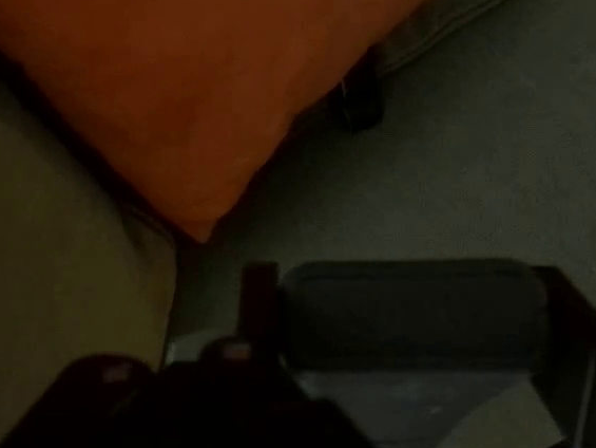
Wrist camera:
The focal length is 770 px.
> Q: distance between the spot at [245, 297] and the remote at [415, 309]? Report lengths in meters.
0.03 m
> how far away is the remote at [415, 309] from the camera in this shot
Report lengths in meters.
0.15 m
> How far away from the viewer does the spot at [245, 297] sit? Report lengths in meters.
0.15 m
